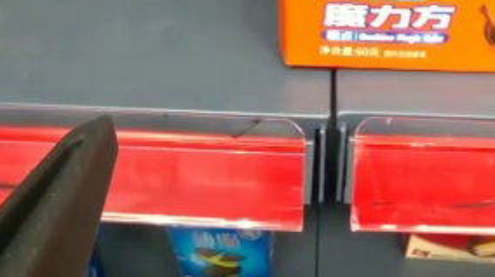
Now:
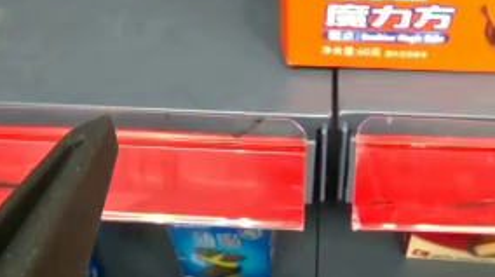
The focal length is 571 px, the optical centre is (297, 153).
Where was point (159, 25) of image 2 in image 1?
[157, 25]
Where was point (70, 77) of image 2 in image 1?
[68, 77]
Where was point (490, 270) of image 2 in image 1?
[490, 270]
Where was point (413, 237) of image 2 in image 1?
[413, 238]
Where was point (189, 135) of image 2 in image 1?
[187, 135]
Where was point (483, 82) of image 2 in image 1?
[483, 82]
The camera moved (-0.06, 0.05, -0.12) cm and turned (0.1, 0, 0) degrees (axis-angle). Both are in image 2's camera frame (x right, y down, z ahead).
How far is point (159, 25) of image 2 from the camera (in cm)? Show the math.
In image 1: (157, 25)
Lens distortion: small
Without the rotation = (157, 25) rotated by (-0.1, 0, 0) degrees = (157, 26)
Shift in x = 157 - 159 = -2 px, too small to triangulate
Depth by eye ≈ 26.0 cm
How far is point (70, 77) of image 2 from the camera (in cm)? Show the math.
In image 1: (68, 77)
Lens distortion: small
Without the rotation = (68, 77) rotated by (-0.1, 0, 0) degrees = (68, 78)
Shift in x = 68 - 70 = -2 px, too small to triangulate
Depth by eye ≈ 24.0 cm
